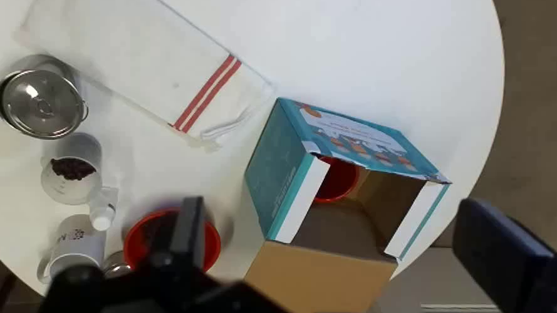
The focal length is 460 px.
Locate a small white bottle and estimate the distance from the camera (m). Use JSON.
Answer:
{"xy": [103, 211], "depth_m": 0.698}

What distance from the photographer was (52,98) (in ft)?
1.958

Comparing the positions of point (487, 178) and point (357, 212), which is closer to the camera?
point (357, 212)

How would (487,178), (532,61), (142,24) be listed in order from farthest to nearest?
(487,178), (532,61), (142,24)

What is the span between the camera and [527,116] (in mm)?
1944

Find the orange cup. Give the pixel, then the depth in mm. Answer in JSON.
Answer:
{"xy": [339, 180], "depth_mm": 791}

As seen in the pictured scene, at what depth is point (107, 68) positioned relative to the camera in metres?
0.643

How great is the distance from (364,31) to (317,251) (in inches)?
13.30

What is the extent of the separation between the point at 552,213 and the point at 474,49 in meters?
1.872

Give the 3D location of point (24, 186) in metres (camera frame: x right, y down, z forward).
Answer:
(-0.413, 0.048, 0.718)

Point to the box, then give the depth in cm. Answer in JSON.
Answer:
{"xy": [272, 180], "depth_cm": 68.4}

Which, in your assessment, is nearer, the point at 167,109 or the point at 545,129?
the point at 167,109

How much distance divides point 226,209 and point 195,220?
0.693 m

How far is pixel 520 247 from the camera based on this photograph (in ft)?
0.437

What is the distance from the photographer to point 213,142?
745 millimetres

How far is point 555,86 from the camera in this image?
74.39 inches

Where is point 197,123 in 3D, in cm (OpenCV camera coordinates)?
(-12.9, -5.2, 71.5)

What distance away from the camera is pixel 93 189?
2.268ft

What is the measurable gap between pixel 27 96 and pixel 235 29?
0.297 metres

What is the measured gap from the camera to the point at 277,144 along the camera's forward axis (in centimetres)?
69.3

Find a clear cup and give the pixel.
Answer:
(71,177)
